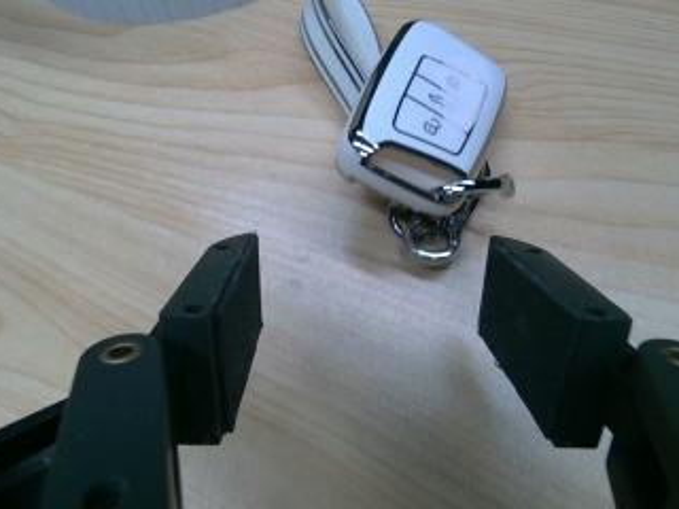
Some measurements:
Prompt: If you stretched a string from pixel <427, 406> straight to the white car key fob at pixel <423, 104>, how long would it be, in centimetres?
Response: 7.8 cm.

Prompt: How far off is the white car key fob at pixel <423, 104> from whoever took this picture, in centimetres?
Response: 12.3 cm.

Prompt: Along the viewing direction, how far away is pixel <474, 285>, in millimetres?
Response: 129 mm.

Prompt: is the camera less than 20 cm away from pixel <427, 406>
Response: Yep.

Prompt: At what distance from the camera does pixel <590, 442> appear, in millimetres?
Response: 74 mm.

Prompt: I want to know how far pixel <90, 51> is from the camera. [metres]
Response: 0.193 m.

